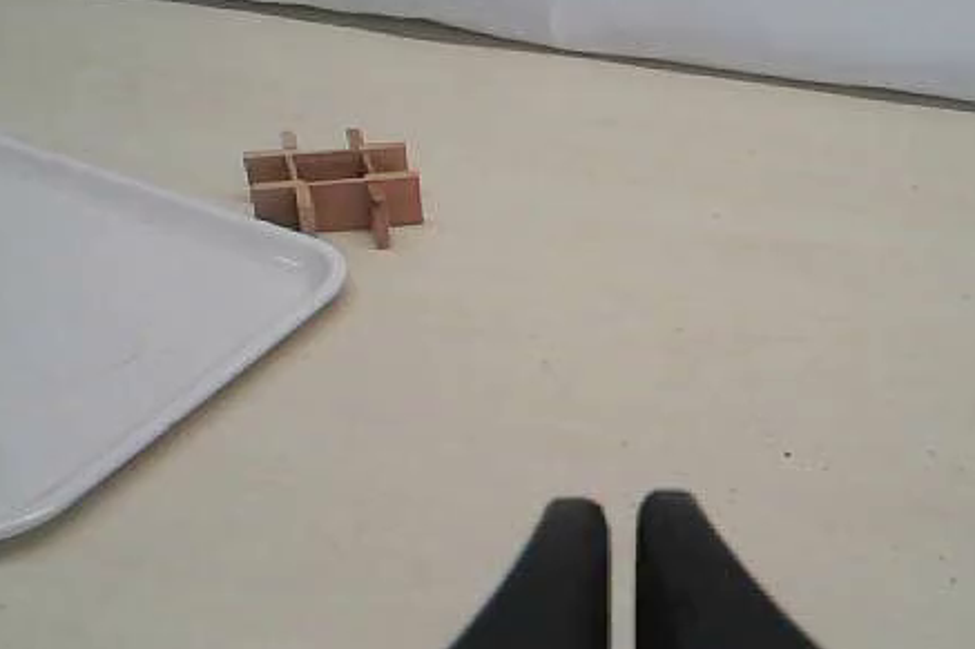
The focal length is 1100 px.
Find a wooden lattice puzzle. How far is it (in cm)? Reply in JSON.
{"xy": [362, 186], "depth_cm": 49.8}
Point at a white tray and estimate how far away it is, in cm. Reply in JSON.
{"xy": [59, 302], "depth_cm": 45.2}
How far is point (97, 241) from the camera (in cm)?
49.0
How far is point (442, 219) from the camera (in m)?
0.522
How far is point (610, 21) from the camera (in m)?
0.661
